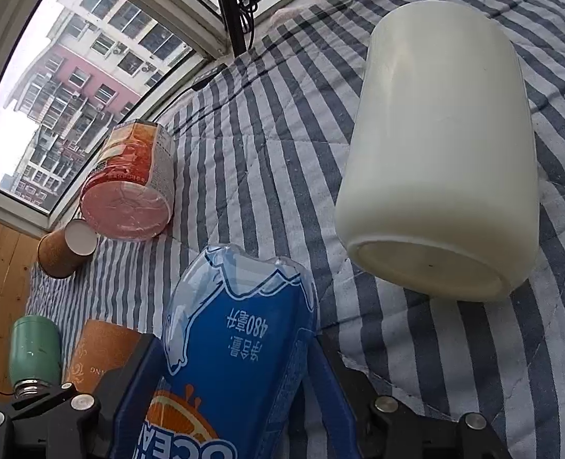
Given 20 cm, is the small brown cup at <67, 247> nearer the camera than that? no
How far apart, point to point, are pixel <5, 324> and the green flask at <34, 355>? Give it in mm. 435 mm
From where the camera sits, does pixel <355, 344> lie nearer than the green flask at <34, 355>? yes
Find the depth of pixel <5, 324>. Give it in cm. 52.2 cm
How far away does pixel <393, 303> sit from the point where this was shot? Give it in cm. 12.8 cm
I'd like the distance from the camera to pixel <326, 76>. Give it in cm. 22.9 cm
